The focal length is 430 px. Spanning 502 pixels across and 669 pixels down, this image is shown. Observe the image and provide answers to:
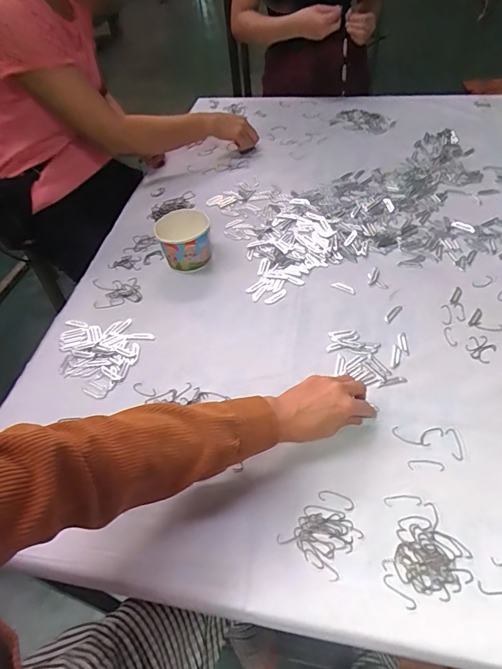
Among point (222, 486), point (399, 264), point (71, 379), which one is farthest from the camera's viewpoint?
point (399, 264)

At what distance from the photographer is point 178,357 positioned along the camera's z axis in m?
0.636

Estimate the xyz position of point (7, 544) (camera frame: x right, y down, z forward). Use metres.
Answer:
(-0.167, 0.143, 0.296)

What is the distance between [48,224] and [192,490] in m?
0.777

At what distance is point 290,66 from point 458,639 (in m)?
1.335

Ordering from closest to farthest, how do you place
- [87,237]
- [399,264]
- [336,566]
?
[336,566], [399,264], [87,237]

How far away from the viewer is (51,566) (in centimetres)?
46.1

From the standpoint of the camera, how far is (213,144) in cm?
100.3

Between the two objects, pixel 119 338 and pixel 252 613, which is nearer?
pixel 252 613

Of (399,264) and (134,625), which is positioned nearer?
(134,625)

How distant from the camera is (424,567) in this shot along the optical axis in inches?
17.07

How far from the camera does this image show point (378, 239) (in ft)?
2.528

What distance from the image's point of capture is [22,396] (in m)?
0.609

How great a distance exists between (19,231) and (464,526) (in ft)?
3.517

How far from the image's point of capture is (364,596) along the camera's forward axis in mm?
422

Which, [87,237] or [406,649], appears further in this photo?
[87,237]

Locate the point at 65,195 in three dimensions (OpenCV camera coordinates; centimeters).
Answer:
(-41.9, -31.3, 97.4)

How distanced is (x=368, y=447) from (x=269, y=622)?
21.7 cm

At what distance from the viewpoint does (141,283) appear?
750 mm

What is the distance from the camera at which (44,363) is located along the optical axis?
63.8cm

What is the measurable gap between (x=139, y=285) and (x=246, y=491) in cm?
40.8

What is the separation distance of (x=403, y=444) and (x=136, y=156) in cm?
82.3

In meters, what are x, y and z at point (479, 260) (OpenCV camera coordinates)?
(0.379, -0.123, 0.719)
